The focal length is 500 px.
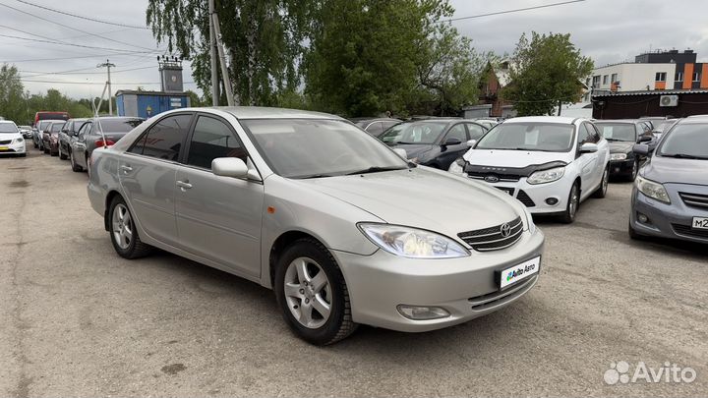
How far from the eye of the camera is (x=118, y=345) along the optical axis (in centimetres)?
335

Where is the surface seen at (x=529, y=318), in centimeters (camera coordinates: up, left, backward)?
(-90, -132, -377)

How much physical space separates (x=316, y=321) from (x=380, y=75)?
25063 mm

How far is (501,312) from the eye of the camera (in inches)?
152

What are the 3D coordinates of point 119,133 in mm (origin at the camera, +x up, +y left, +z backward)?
(1592, 5667, -12109)

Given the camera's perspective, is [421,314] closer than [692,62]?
Yes

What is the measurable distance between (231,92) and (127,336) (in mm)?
16909

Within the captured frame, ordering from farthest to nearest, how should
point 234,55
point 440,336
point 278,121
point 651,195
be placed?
point 234,55 → point 651,195 → point 278,121 → point 440,336

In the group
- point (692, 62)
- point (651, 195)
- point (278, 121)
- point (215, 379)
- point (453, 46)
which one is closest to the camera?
point (215, 379)

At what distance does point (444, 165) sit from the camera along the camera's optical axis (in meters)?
9.49

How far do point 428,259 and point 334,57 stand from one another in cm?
2509

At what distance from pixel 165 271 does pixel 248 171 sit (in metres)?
1.90

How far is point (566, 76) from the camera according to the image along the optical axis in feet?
141

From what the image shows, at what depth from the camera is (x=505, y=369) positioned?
3020mm

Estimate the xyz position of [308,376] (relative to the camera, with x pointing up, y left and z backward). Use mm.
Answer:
(-1048, 269, -2951)

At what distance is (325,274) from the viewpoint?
314cm

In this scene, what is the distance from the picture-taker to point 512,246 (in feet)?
11.0

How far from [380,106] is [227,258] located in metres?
24.1

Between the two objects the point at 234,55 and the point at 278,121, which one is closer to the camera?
the point at 278,121

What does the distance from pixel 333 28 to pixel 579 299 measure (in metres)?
22.0

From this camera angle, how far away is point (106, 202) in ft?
18.0

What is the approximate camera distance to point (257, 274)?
145 inches

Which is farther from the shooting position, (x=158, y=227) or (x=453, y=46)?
(x=453, y=46)
